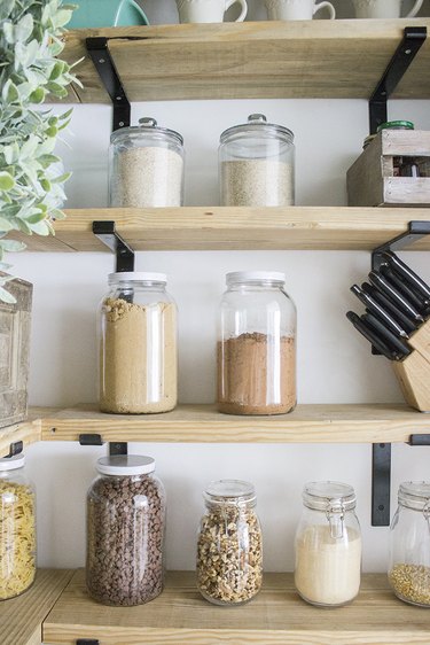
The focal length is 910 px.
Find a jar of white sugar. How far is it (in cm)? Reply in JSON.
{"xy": [328, 545], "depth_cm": 155.5}
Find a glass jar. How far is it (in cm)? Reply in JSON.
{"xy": [125, 531], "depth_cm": 155.9}
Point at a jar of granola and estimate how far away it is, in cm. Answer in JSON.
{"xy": [229, 544], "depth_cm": 155.4}
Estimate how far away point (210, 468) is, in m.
1.772
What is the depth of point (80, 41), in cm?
157.7
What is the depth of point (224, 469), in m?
1.770
